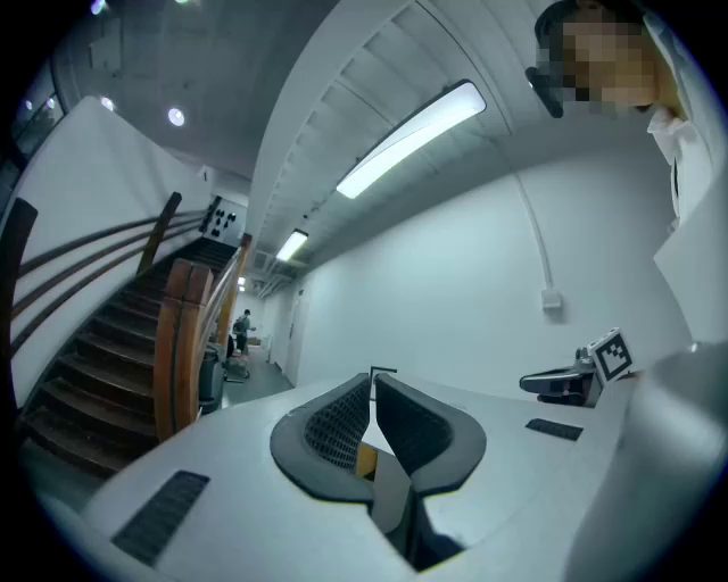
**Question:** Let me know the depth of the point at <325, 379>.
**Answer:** 1.869 meters

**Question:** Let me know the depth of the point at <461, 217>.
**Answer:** 1.086 meters

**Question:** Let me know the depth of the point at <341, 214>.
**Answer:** 2.116 meters

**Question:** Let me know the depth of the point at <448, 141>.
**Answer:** 1.048 meters

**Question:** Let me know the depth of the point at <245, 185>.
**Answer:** 3.850 meters

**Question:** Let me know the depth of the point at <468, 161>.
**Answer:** 1.110 meters

